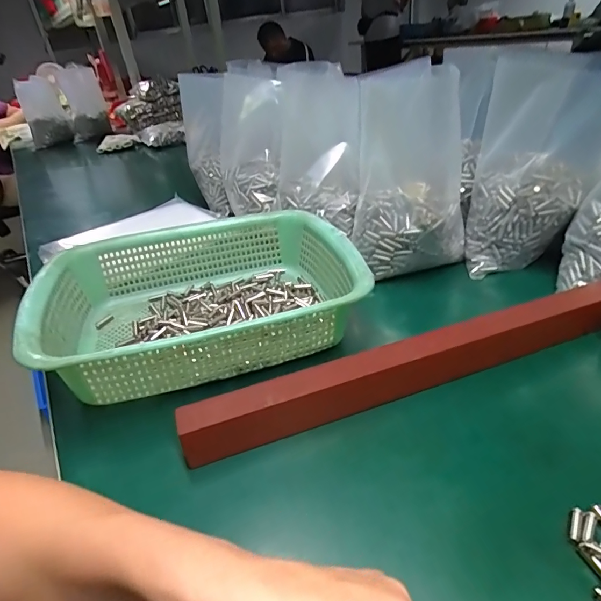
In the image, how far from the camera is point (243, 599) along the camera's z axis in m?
0.17

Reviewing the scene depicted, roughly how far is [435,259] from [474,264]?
0.05 m

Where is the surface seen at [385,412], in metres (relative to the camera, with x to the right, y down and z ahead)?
(0.067, 0.089, 0.334)

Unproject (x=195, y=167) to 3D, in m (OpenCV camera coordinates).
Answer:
(-0.184, -0.232, 0.735)

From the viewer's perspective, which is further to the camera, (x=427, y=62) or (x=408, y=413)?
(x=427, y=62)

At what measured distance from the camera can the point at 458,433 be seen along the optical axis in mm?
311

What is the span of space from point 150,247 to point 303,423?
0.28 metres

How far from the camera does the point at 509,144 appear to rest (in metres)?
0.47

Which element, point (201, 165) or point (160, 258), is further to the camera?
point (201, 165)

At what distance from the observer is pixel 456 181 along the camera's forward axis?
1.550 ft

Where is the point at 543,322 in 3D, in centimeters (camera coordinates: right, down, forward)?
(20.8, 1.9, 35.8)

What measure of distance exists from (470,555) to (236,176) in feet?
1.80

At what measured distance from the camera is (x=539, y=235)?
46.6cm

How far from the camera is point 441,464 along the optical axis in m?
0.29

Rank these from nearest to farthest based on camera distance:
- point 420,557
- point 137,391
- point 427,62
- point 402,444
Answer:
point 420,557 < point 402,444 < point 137,391 < point 427,62

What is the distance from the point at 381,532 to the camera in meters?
0.25

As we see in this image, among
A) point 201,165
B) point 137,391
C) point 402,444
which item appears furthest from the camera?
point 201,165

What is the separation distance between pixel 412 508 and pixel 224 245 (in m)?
0.35

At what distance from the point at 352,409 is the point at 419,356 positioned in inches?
2.64

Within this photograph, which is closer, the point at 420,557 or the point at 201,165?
the point at 420,557

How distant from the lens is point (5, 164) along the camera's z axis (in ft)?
5.62

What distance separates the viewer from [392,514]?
0.26m

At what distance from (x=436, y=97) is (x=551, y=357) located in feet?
1.02
